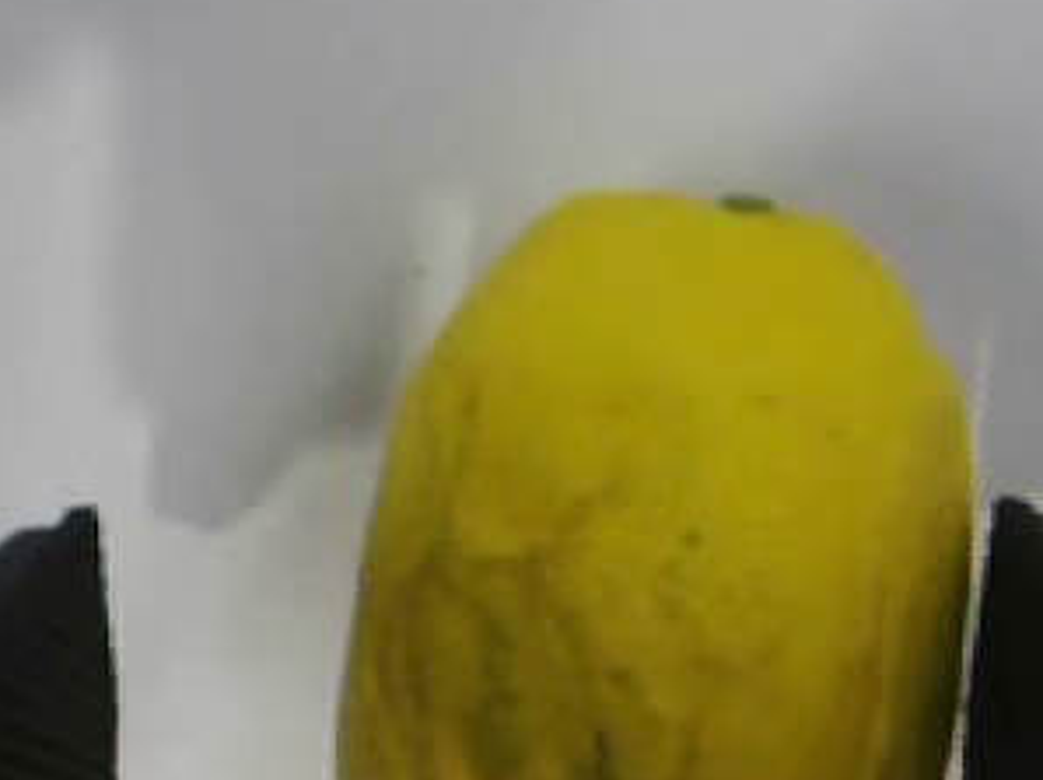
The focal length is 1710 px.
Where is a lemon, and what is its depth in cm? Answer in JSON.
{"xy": [652, 673], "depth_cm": 10.0}
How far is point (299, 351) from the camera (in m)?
0.14
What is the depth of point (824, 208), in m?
0.14
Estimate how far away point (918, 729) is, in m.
0.11
